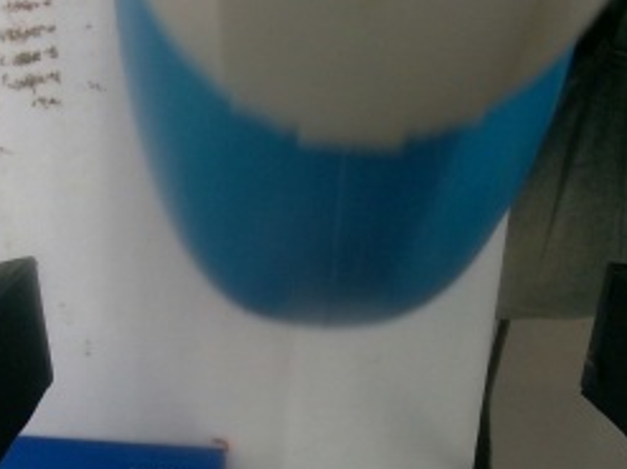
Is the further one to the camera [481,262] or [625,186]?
[625,186]

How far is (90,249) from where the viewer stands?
282 mm

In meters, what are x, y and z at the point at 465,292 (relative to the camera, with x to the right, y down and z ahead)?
(0.077, 0.030, 0.291)

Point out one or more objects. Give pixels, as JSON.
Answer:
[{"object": "bottle", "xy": [331, 209]}]

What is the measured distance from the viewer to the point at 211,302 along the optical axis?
29.0cm

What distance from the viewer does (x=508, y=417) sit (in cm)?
102.9

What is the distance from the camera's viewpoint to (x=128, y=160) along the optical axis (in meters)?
0.27

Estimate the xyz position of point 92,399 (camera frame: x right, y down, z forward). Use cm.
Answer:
(-12.7, 9.5, 30.3)

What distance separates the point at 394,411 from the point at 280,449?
6.9 centimetres

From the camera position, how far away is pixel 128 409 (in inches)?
11.98

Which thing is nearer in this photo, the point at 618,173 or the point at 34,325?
the point at 34,325

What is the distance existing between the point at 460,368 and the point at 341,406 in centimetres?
6.8

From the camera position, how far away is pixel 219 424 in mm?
307

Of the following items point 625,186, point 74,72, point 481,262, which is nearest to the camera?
point 74,72

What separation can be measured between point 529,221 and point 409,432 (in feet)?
0.78

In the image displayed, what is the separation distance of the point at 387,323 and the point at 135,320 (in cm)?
13.5

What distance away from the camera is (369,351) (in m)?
0.30

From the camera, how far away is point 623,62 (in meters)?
0.42
